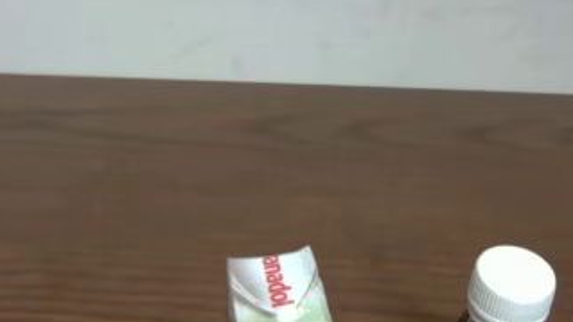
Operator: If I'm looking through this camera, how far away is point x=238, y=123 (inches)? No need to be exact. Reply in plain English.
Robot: Point x=238, y=123 is at a depth of 22in.
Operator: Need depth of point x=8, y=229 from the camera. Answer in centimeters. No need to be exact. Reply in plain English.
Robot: Point x=8, y=229 has a depth from the camera of 41cm.
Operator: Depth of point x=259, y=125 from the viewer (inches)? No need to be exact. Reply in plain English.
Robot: In camera coordinates, point x=259, y=125 has a depth of 21in.
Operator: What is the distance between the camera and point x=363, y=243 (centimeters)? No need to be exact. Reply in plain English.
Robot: Point x=363, y=243 is at a depth of 39cm.
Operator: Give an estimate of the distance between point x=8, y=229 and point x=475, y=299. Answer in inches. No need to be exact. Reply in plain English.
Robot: The distance from point x=8, y=229 to point x=475, y=299 is 13in.
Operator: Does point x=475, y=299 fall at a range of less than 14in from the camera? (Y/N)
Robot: Y
